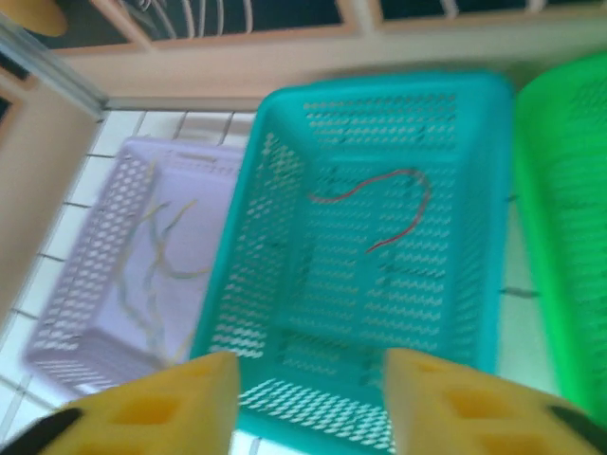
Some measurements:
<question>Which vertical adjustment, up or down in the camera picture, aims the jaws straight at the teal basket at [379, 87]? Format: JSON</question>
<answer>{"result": "up"}</answer>
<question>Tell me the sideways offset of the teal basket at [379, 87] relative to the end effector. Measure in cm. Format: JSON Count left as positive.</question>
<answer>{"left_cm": -7.5}</answer>
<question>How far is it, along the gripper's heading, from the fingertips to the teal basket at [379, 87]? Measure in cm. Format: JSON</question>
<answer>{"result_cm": 33.9}</answer>
